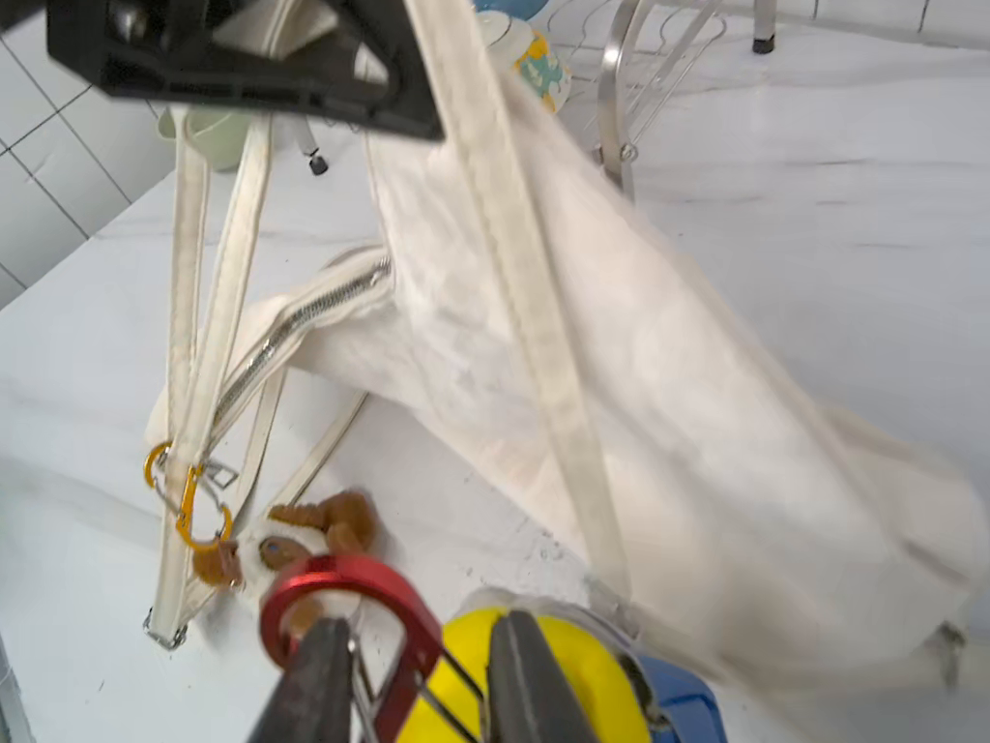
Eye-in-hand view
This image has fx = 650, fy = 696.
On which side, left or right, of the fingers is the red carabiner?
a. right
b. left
b
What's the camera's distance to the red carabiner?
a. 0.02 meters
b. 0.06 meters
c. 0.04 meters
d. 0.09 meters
d
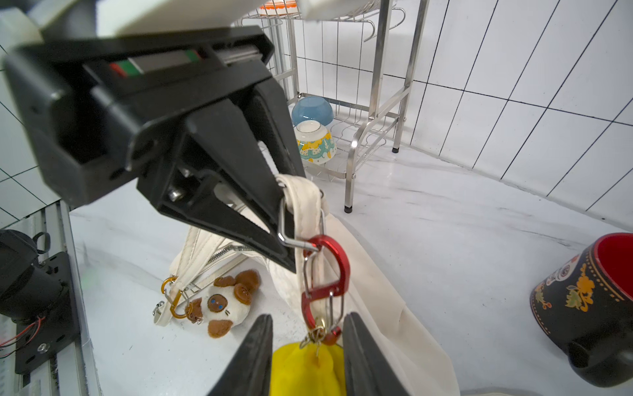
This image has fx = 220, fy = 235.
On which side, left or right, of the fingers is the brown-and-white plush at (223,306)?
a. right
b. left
b
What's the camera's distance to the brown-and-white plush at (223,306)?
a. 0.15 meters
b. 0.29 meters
b
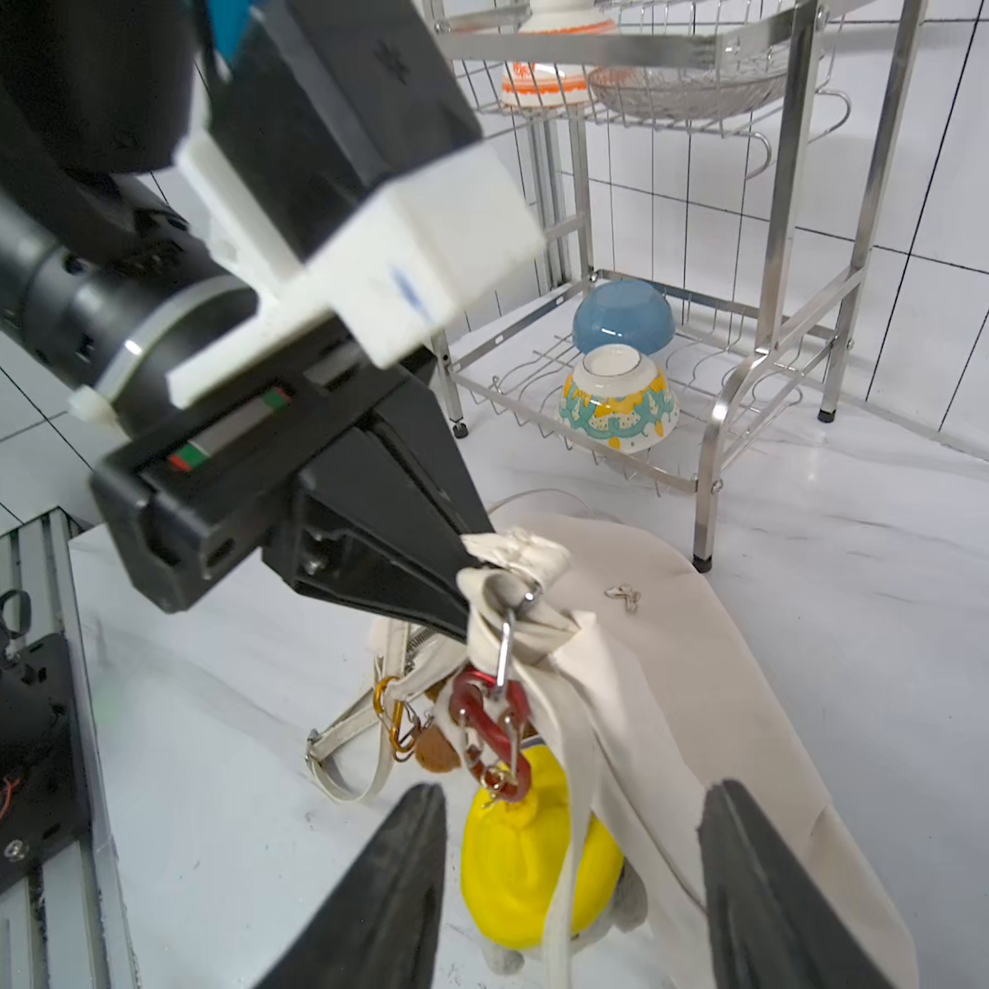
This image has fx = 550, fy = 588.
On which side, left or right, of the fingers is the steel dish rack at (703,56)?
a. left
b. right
b
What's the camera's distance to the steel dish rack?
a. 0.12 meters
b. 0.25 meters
b
